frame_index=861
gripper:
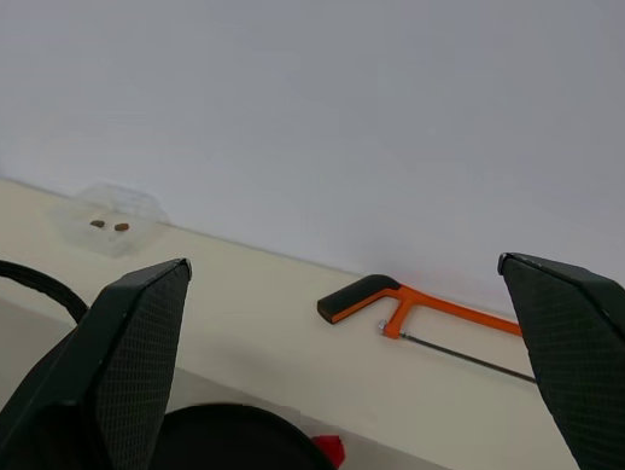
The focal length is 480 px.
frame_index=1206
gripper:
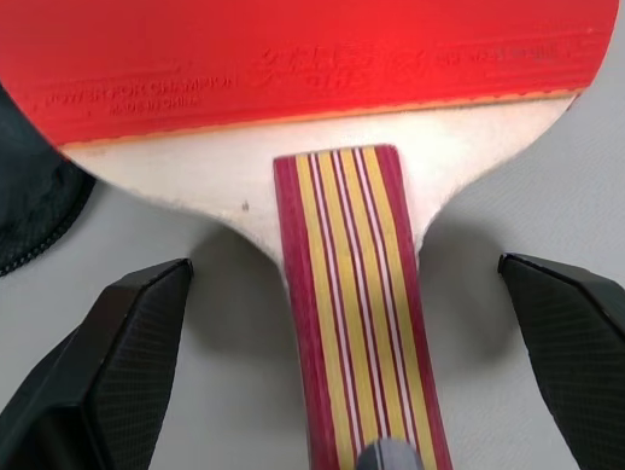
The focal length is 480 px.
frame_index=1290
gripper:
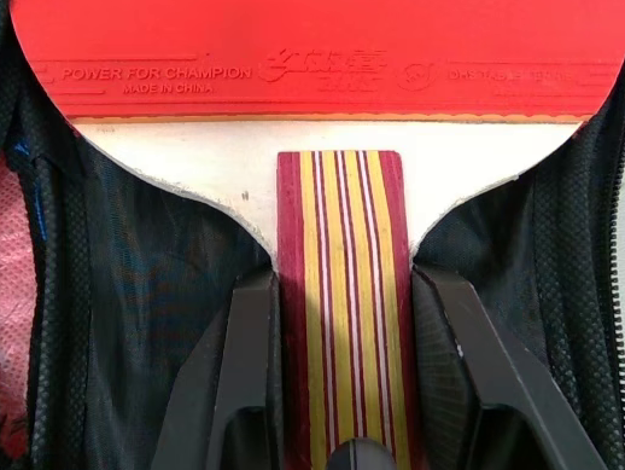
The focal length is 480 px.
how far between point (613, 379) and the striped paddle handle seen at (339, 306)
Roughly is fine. 68mm.
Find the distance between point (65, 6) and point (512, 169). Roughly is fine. 100mm.
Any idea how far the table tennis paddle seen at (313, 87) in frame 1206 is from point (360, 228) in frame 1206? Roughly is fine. 32mm.
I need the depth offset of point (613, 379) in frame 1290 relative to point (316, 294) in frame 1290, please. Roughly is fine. 22mm.
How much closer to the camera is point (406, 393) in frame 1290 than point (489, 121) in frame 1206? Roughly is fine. 22mm.
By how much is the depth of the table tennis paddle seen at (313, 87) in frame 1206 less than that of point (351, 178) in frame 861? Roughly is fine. 456mm.
